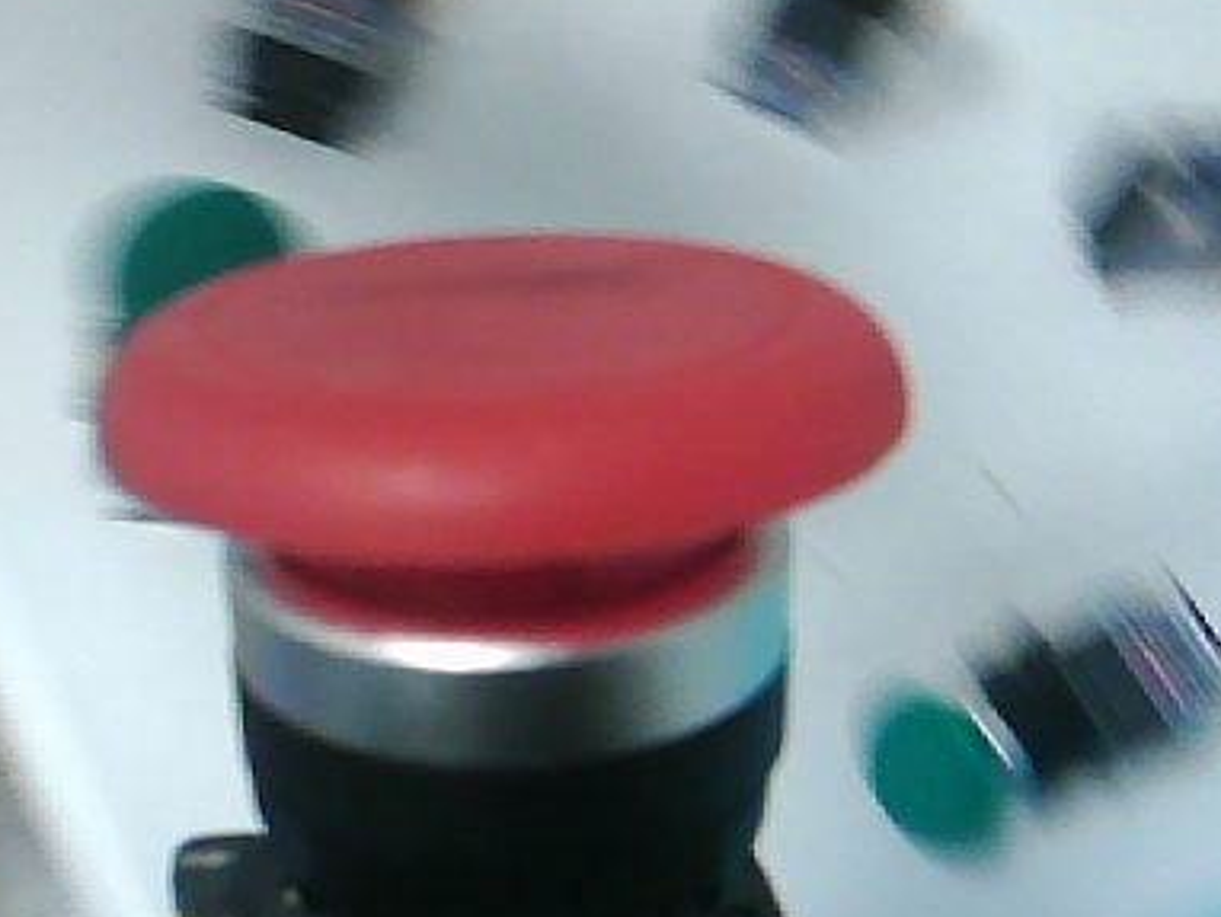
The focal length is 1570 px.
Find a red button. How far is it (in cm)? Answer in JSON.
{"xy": [506, 404], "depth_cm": 6.9}
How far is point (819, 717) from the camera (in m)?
0.355
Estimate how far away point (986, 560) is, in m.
0.380
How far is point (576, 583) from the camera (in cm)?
7.5
